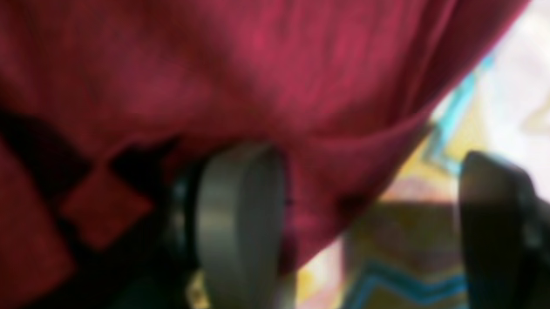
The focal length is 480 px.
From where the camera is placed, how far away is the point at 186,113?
109 mm

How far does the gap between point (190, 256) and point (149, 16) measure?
0.054 metres

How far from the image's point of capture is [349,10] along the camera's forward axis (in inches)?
4.19

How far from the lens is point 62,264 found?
0.357 ft

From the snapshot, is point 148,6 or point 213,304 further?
point 148,6

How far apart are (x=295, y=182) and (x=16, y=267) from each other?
6.1cm

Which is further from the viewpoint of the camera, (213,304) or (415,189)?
(415,189)

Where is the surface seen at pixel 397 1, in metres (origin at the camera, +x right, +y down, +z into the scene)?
(0.027, -0.033, 0.104)

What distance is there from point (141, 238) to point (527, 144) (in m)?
0.093

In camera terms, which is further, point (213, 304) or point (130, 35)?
point (130, 35)

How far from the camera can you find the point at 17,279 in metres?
0.109

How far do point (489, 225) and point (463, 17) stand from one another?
4.6 cm

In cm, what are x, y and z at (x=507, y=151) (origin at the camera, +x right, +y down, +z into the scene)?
(5.9, -0.1, 11.5)

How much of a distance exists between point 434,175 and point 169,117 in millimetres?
64

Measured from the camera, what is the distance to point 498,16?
9.9 cm

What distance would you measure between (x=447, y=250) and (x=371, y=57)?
52 millimetres

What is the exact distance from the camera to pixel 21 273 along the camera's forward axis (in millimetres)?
109

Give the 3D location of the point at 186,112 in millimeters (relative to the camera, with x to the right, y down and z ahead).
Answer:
(-18, -9, 109)

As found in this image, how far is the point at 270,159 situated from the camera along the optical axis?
0.098 m

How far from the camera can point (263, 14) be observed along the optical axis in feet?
0.368

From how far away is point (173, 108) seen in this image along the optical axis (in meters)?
0.109
